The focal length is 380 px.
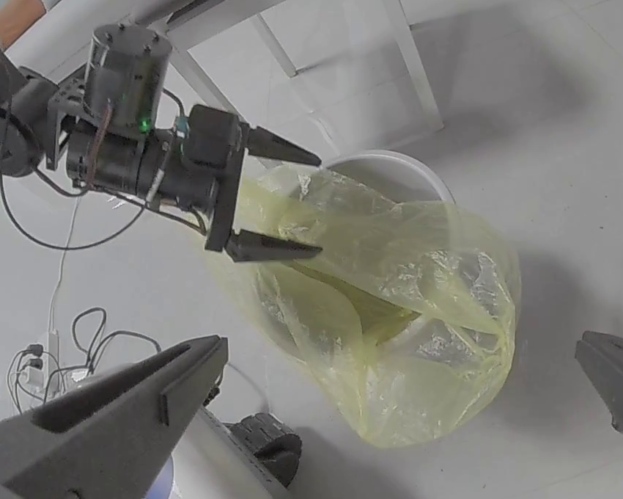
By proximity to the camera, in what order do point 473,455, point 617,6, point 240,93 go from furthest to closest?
point 240,93, point 617,6, point 473,455

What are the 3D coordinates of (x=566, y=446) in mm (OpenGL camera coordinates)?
(291, -260, -389)

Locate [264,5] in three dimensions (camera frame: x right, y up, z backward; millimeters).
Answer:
(-78, 326, -456)

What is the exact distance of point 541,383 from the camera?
1.414 ft

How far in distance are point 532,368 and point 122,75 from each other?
53.3 cm

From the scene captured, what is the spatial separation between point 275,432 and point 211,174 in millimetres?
369

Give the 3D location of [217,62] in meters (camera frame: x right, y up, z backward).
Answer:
(-0.356, 0.634, -1.240)

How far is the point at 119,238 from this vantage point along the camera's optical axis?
40.38 inches

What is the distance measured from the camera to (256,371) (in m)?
0.65

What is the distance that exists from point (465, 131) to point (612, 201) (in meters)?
0.29

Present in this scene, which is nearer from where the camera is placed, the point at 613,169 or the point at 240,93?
the point at 613,169

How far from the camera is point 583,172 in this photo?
1.591 feet

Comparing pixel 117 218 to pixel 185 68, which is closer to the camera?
pixel 185 68

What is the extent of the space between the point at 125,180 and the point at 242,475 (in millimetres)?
288

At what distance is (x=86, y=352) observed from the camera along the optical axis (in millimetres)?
903

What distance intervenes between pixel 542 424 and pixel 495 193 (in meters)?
0.35

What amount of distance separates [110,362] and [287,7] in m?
1.23

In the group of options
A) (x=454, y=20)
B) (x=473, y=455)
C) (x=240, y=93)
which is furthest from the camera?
(x=240, y=93)

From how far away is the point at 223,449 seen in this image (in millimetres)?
383

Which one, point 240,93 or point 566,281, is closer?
point 566,281

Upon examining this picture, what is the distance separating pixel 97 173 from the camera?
0.846 feet

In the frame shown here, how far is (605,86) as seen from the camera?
19.94 inches

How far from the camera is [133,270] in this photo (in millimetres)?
935
